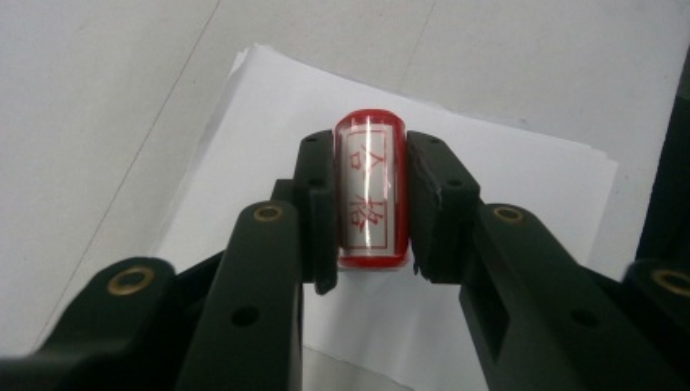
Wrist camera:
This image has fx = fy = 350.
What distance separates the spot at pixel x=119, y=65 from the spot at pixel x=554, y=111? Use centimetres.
About 19.0 cm.
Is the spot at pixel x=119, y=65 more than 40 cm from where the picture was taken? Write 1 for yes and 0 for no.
0
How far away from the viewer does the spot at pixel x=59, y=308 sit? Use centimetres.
13.7 cm from the camera.
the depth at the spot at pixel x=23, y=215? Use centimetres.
Looks like 14.4 cm.
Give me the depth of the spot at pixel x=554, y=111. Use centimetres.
Close to 14.8 cm.
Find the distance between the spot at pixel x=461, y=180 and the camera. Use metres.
Close to 0.085 m.
